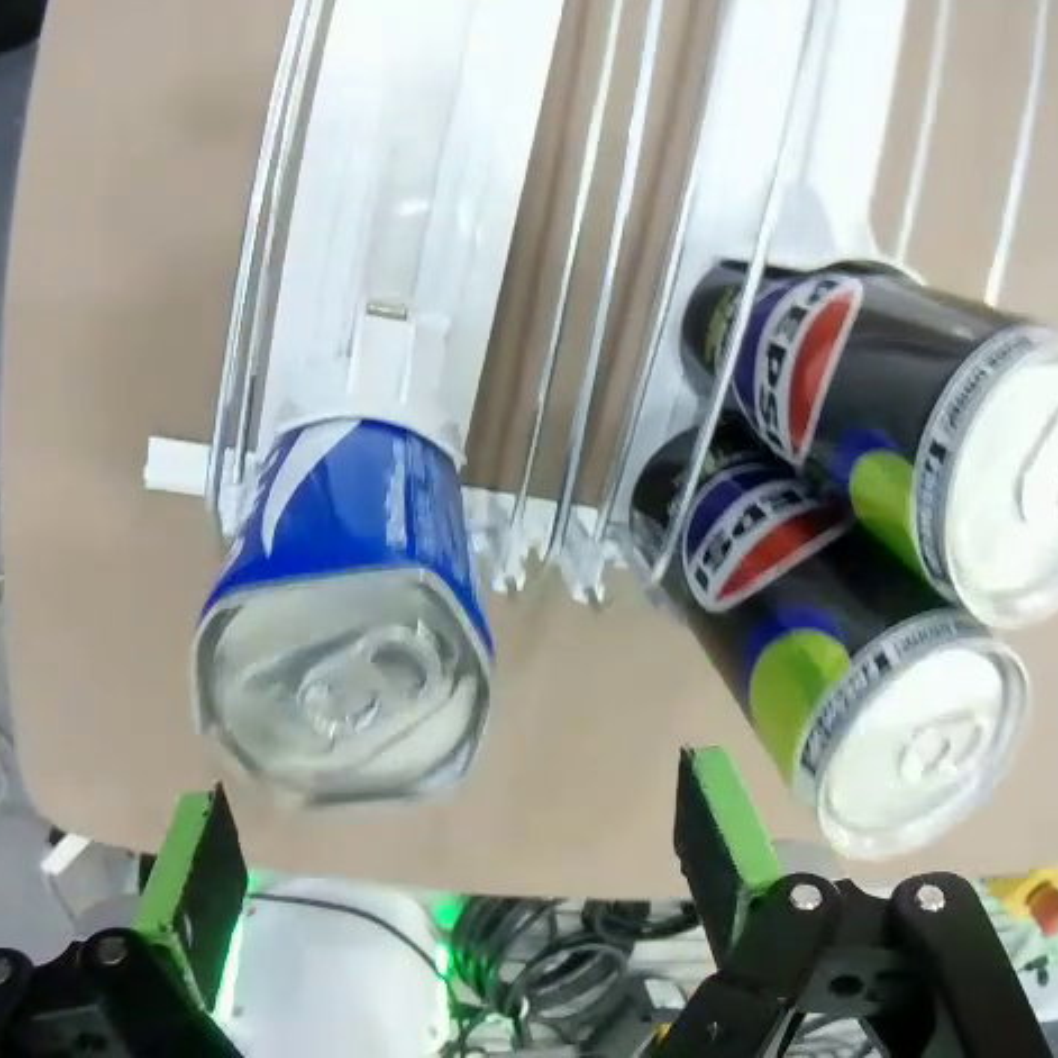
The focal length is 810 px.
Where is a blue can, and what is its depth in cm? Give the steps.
Pixel: (347, 612)
Opposite edges: (203, 609), (481, 609)
Apparent size = 481 - 203 = 278 px
Physical size: about 4.4 cm
Distance = focal length * physical size / apparent size = 810 * 4.4 / 278 = 12.8 cm
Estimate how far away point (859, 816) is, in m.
0.15
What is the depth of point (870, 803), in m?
0.15
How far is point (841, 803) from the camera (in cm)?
14.5
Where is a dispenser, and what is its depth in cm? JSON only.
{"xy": [418, 205], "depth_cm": 22.4}
